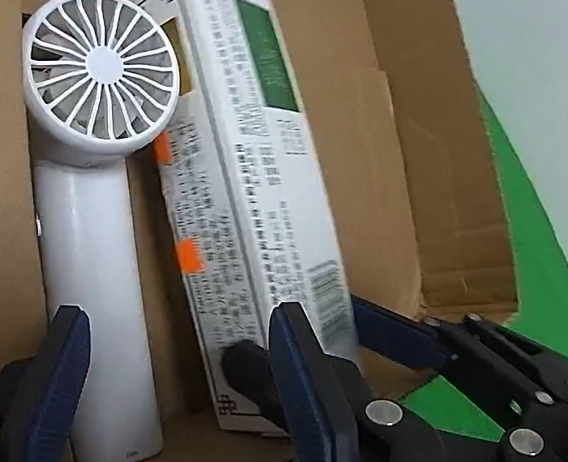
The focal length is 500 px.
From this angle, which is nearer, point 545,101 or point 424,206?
point 424,206

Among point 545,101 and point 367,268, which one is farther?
point 545,101

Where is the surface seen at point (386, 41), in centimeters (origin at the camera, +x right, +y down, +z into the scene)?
(8.8, -15.0, 38.1)

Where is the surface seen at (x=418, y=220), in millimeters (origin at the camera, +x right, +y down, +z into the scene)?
(106, -7, 382)

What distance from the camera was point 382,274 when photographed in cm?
34.6

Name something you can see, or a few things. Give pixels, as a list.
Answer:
- carton (251, 176)
- white handheld fan (101, 192)

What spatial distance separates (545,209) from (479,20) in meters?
0.318

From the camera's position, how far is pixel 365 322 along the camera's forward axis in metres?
0.220

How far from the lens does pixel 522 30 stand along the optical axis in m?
0.683

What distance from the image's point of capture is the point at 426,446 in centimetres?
7.3

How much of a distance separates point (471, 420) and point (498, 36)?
603 mm

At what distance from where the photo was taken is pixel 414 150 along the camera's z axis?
0.379 metres

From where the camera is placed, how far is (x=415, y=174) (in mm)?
380

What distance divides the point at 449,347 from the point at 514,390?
0.038m

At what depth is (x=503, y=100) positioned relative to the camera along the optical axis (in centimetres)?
72.7

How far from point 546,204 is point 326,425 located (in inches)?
28.96

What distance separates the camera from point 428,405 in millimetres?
344
